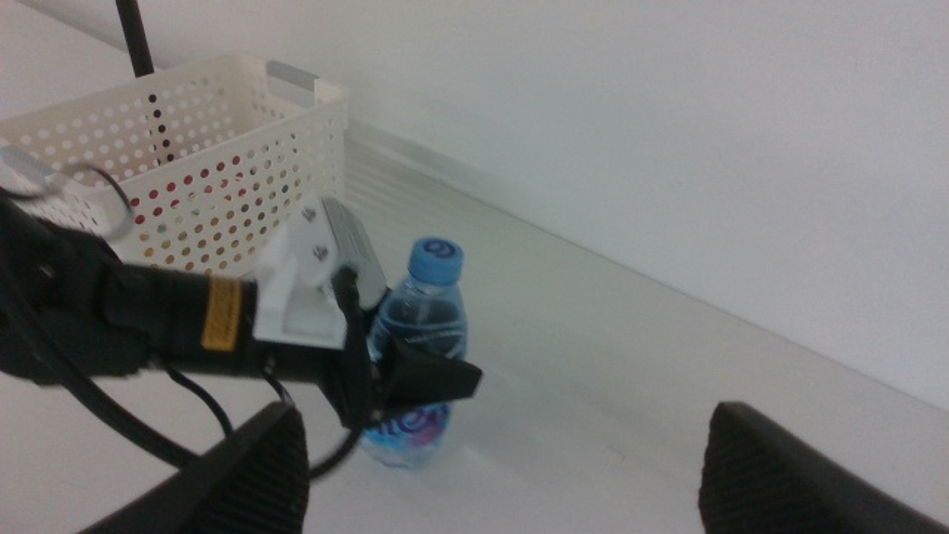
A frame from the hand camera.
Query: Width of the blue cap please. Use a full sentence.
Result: The blue cap is approximately 2.9 cm in width.
